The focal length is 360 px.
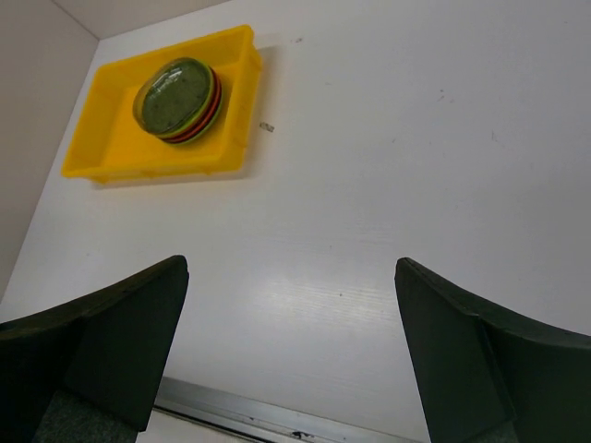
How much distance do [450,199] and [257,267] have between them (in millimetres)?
261

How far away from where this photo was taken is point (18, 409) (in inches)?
2.52

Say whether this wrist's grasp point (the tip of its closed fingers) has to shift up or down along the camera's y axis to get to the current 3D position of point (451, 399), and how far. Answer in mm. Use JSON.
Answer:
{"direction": "down", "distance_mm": 28}

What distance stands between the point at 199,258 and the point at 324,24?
428mm

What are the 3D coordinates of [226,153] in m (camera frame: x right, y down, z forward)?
(-0.109, -0.093, 0.515)

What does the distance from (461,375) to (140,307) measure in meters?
0.09

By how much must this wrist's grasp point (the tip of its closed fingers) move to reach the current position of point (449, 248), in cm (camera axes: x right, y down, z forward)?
(16.8, 1.4, 25.4)

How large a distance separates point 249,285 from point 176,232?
16.8cm

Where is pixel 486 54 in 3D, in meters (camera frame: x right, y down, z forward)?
(0.234, -0.211, 0.461)

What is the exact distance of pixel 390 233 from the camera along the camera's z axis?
1.432ft

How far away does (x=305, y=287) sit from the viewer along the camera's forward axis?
0.46 m

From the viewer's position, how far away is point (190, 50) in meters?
0.63

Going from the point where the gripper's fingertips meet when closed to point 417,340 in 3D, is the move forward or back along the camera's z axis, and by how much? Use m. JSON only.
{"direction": "back", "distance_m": 0.030}

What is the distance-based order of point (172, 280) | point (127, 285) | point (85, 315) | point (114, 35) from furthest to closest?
point (114, 35) → point (172, 280) → point (127, 285) → point (85, 315)

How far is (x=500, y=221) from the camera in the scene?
0.39 m

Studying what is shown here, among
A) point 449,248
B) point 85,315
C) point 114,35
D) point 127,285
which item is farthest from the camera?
point 114,35

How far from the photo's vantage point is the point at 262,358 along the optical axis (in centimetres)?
45.0

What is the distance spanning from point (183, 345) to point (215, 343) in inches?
2.15

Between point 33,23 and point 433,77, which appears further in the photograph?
point 33,23

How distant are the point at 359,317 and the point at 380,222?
117 millimetres

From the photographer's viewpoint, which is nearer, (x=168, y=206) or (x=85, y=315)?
(x=85, y=315)

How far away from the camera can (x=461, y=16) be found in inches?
19.47

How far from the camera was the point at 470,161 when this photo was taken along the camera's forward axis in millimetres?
426

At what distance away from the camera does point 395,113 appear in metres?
0.49

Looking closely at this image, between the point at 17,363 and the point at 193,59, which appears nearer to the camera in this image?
the point at 17,363

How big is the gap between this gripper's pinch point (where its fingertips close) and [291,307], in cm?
32.1

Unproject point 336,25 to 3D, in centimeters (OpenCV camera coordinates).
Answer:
(5.3, -31.3, 58.2)
